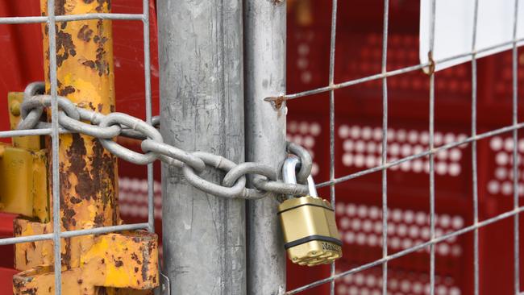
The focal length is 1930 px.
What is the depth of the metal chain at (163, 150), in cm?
147.5
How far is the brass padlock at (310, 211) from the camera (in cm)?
152.2
